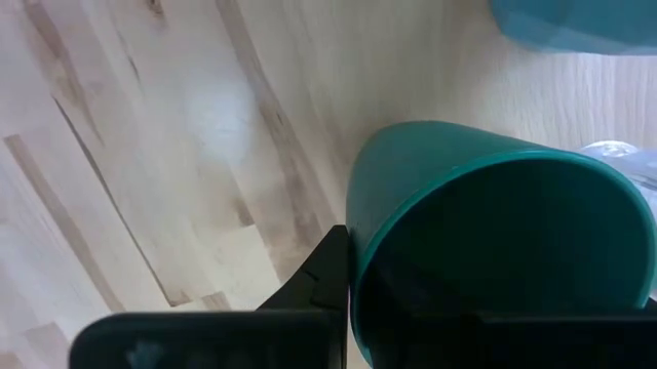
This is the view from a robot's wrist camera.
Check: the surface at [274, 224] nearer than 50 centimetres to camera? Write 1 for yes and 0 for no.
1
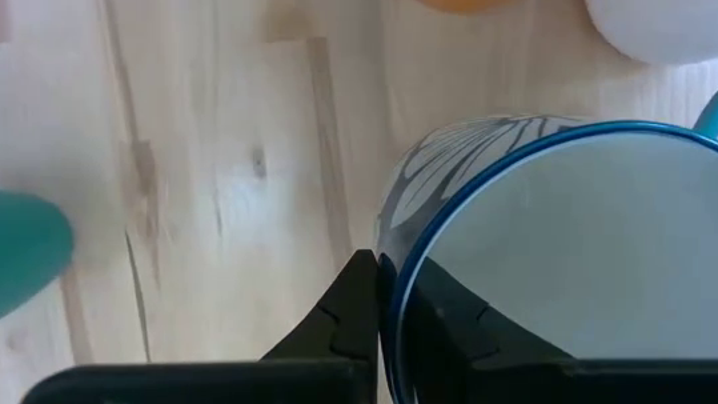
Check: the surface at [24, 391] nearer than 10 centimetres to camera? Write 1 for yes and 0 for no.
0
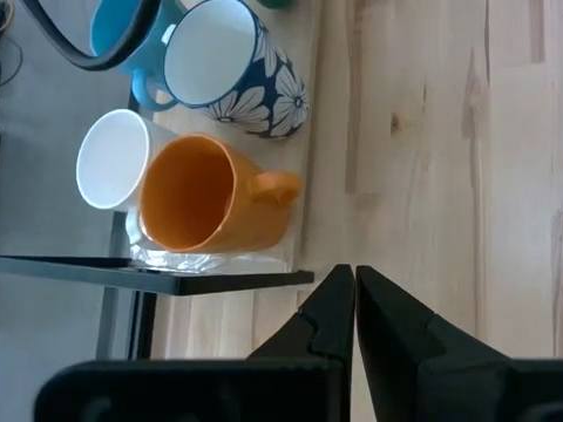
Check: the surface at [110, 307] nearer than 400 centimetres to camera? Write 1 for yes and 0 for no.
1
